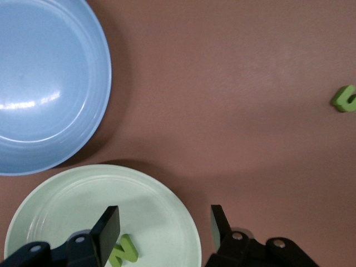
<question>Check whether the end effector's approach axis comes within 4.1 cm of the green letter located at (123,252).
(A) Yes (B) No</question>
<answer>(B) No</answer>
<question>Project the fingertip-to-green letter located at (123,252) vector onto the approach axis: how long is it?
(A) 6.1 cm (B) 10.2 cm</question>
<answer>(A) 6.1 cm</answer>
